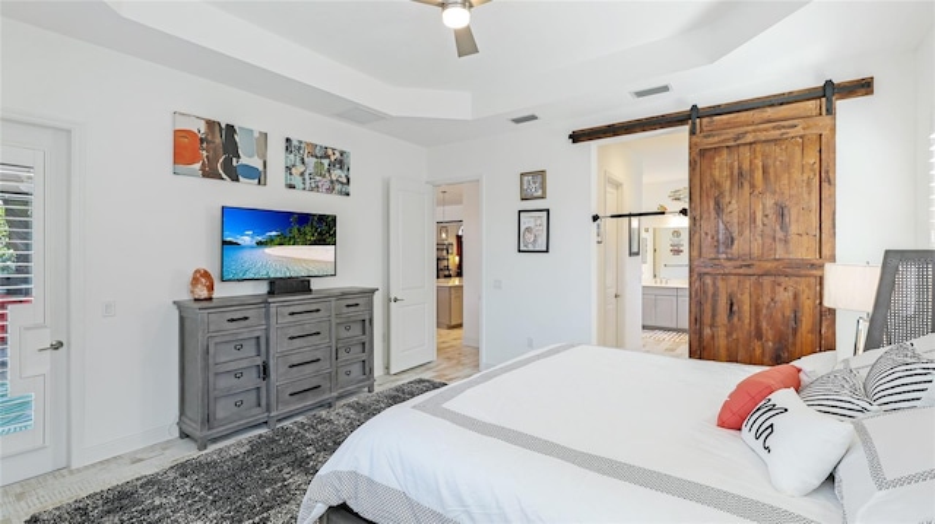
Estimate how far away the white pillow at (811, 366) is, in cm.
190.1
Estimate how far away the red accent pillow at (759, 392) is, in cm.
160.9
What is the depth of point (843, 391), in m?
1.461
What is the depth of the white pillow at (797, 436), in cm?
116.6
